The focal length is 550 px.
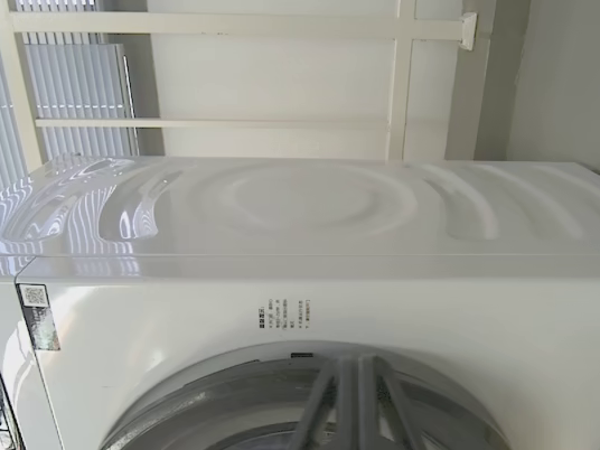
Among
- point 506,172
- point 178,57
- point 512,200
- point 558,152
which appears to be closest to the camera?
point 512,200

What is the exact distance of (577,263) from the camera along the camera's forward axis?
0.466 metres

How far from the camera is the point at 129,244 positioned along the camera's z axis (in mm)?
519

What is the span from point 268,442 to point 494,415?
219 millimetres

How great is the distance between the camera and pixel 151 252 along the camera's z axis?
1.644 feet

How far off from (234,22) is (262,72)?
10.6cm

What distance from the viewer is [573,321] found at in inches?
18.23

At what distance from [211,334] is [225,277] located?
0.175 feet

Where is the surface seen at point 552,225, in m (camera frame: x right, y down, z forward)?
(0.257, 0.000, 0.544)

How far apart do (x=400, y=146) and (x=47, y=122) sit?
0.700 meters

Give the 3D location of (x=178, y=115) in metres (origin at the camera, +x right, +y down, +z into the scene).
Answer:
(-0.247, -0.221, 1.176)

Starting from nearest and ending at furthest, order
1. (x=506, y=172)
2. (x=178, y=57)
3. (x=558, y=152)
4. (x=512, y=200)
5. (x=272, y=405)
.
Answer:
(x=272, y=405), (x=512, y=200), (x=506, y=172), (x=558, y=152), (x=178, y=57)

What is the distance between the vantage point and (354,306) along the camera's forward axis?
18.09 inches

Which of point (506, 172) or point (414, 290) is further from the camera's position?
point (506, 172)

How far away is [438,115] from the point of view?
45.75 inches

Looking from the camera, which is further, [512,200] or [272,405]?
[512,200]

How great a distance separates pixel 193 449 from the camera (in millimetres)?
501

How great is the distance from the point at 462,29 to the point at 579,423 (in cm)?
78.5

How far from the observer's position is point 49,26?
1031 millimetres

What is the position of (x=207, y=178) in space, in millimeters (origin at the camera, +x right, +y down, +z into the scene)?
(-112, -55, 690)

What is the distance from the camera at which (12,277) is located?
462mm

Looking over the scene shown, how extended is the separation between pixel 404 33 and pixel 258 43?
0.286 metres

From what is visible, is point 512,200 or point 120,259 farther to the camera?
point 512,200
